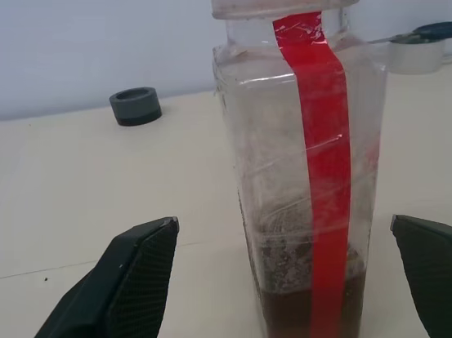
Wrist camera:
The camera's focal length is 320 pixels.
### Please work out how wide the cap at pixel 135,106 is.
The estimated width of the cap at pixel 135,106 is 0.062m.

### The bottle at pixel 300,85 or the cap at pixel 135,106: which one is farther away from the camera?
Of the bottle at pixel 300,85 and the cap at pixel 135,106, the one with the larger depth is the cap.

